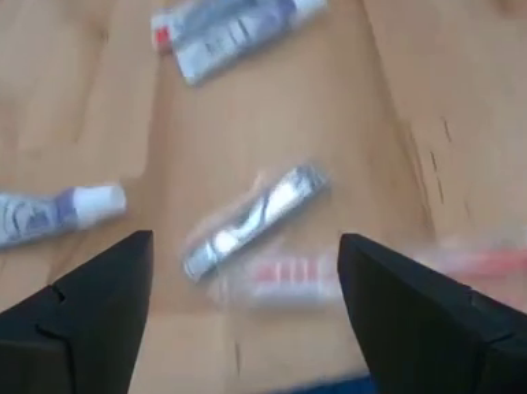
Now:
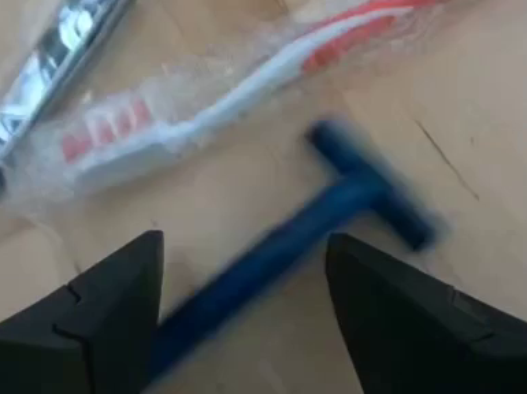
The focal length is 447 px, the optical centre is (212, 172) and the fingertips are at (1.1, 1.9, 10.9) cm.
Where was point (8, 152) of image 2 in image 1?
[223, 259]
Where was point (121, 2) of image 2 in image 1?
[319, 189]
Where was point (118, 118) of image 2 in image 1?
[297, 269]
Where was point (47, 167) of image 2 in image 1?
[242, 279]
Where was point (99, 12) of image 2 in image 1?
[304, 192]
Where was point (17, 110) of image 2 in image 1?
[236, 231]
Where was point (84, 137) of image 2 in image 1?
[272, 271]
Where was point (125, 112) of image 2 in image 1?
[302, 268]
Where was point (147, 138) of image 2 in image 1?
[309, 290]
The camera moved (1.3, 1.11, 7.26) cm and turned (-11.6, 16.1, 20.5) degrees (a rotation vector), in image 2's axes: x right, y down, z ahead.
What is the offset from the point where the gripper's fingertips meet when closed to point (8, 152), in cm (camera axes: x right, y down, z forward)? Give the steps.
Same point in image 1: (223, 259)
Lens distortion: small
With the camera's turn undone = (223, 259) rotated by (11.6, -16.1, -20.5) degrees = (112, 183)
Shift in x = 112 - 8 = 104 px
Pixels from centre = 112 - 212 = -100 px
Depth = (focal length · move right - pixels from centre · move ahead) / shift = (447 · 1.3 - (-100) · 7.26) / 104 = (581.1 - (-726)) / 104 = 1307.1 / 104 = 12.6 cm
Right of the camera = (x - centre x) · depth / focal length = (8 - 212) · 12.6 / 447 = -5.8 cm
Down from the camera = (y - centre y) · depth / focal length = (152 - 172) · 12.6 / 447 = -0.6 cm
From the fingertips = (right, down, depth) - fingertips = (-5.8, -0.6, 12.6) - (1.1, 1.9, 10.9) = (-6.9, -2.5, 1.7) cm
Between the fingers? no
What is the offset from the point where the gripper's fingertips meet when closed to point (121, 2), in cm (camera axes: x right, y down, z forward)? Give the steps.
Same point in image 1: (319, 189)
Lens distortion: small
With the camera's turn undone = (319, 189) rotated by (11.6, -16.1, -20.5) degrees = (177, 84)
Shift in y = 84 - 2 = 82 px
Pixels from centre = 84 - 172 = -88 px
Depth = (focal length · move down - pixels from centre · move ahead) / shift = (447 · 1.11 - (-88) · 7.26) / 82 = (496.17 - (-638.88)) / 82 = 1135.05 / 82 = 13.8 cm
Right of the camera = (x - centre x) · depth / focal length = (121 - 212) · 13.8 / 447 = -2.8 cm
Down from the camera = (y - centre y) · depth / focal length = (2 - 172) · 13.8 / 447 = -5.2 cm
From the fingertips = (right, down, depth) - fingertips = (-2.8, -5.2, 13.8) - (1.1, 1.9, 10.9) = (-3.9, -7.1, 2.9) cm
Between the fingers? no
